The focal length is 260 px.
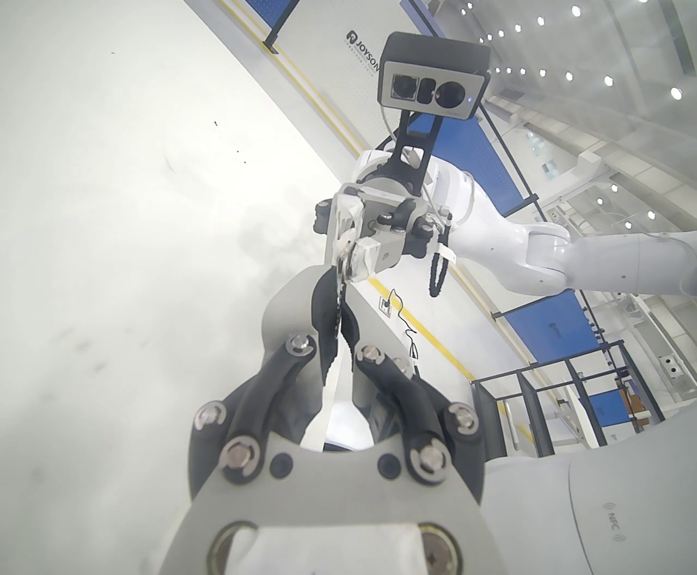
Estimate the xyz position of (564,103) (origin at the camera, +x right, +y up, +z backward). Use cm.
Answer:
(429.9, 349.4, -455.0)

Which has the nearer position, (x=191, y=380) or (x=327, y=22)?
(x=191, y=380)

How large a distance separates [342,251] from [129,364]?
0.555 feet

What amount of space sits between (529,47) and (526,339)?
5.348 metres

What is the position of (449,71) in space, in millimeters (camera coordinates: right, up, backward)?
(67, 131, -150)

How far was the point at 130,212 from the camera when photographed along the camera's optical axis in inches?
8.61

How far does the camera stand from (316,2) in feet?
6.856

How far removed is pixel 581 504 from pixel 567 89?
6.927m

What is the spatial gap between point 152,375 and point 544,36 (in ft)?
22.437

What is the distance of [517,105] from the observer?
16.658 feet

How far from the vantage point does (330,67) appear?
7.950 feet

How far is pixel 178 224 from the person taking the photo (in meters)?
0.250

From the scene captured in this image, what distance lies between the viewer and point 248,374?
0.781 ft

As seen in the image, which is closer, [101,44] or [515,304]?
[101,44]

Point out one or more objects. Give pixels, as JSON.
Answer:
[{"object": "key", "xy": [341, 269]}]

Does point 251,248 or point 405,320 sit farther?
point 405,320

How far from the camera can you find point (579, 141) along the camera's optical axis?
4.473 meters

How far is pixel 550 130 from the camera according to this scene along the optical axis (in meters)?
4.755
